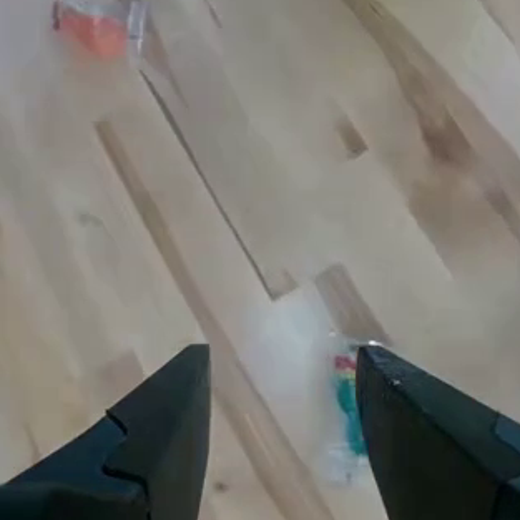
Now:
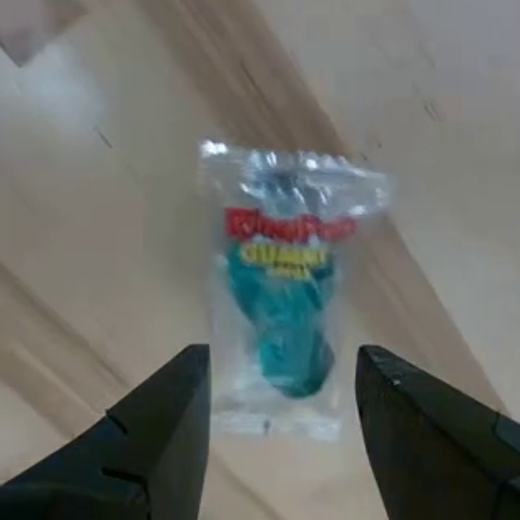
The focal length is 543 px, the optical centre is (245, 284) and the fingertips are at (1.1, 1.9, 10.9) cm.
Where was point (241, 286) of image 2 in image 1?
[341, 390]
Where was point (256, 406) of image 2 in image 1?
[343, 462]
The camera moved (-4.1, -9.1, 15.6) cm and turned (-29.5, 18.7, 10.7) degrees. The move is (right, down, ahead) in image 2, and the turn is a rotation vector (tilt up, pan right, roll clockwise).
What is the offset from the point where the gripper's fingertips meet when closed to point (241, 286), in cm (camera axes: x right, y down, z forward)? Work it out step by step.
Match in image 1: (341, 390)
Lens distortion: small
With the camera's turn undone = (341, 390) rotated by (29.5, -18.7, -10.7) degrees = (150, 99)
Disparity in y = 99 - 286 = -187 px
Pixels from centre = 99 - 284 = -185 px
Depth = (focal length × move down - pixels from centre × move ahead) / disparity = (543 × (-9.1) - (-185) × 15.6) / (-187) = (-4941.3 - (-2886)) / (-187) = -2055.3 / (-187) = 11.0 cm
Right of the camera = (x - centre x) × depth / focal length = (241 - 245) × 11.0 / 543 = -0.1 cm
Down from the camera = (y - centre y) × depth / focal length = (286 - 284) × 11.0 / 543 = 0.0 cm
From the fingertips = (right, down, depth) - fingertips = (-0.1, 0.0, 11.0) - (1.1, 1.9, 10.9) = (-1.2, -1.9, 0.1) cm
Between the fingers? maybe
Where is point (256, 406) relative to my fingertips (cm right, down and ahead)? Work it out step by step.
Match in image 1: (343, 462)
Lens distortion: small
With the camera's turn undone = (343, 462) rotated by (29.5, -18.7, -10.7) degrees = (165, 170)
Disparity in y = 170 - 406 = -236 px
Pixels from centre = 170 - 284 = -114 px
Depth = (focal length × move down - pixels from centre × move ahead) / disparity = (543 × (-9.1) - (-114) × 15.6) / (-236) = (-4941.3 - (-1778.4)) / (-236) = -3162.9 / (-236) = 13.4 cm
Right of the camera = (x - centre x) × depth / focal length = (256 - 245) × 13.4 / 543 = 0.3 cm
Down from the camera = (y - centre y) × depth / focal length = (406 - 284) × 13.4 / 543 = 3.0 cm
From the fingertips = (right, down, depth) - fingertips = (0.3, 3.0, 13.4) - (1.1, 1.9, 10.9) = (-0.8, 1.1, 2.5) cm
Between the fingers? no
